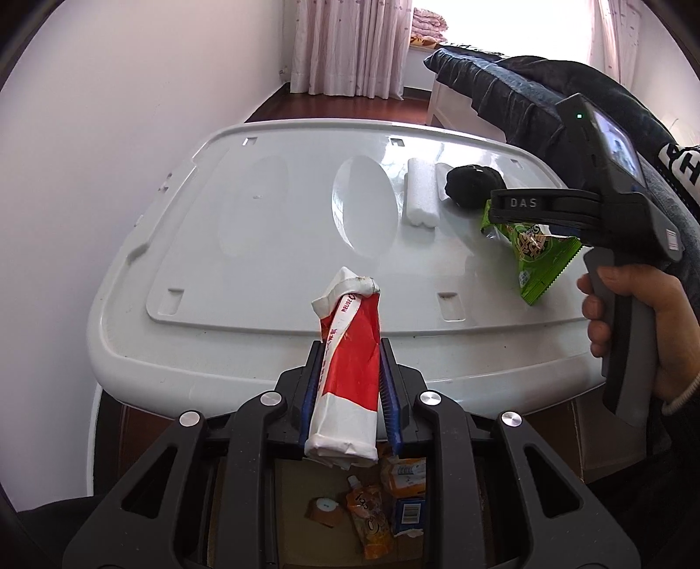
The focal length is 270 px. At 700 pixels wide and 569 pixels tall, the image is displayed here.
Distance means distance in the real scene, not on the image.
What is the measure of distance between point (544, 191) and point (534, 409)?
16.3 centimetres

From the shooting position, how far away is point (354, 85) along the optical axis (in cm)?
149.2

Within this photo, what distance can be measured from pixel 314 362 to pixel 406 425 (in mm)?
44

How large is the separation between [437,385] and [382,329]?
0.05 m

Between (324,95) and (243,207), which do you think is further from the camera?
(324,95)

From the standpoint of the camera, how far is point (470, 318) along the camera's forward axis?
194 mm

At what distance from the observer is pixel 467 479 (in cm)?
4.4

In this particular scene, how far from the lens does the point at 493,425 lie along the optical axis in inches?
2.52

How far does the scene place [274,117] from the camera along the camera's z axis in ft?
4.25

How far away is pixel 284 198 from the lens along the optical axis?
0.880 ft

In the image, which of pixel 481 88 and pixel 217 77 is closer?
pixel 481 88

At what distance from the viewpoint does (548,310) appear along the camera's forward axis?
7.94 inches

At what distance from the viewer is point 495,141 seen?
409mm

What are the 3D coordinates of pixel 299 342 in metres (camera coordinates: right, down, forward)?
(-0.036, 0.038, 0.178)

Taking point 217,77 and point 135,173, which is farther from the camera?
point 217,77

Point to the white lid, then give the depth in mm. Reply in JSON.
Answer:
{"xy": [271, 245], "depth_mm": 227}

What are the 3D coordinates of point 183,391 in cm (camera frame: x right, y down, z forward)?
(-11.0, 6.9, 14.0)

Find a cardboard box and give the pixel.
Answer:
(347,524)

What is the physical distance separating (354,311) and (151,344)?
0.558 feet
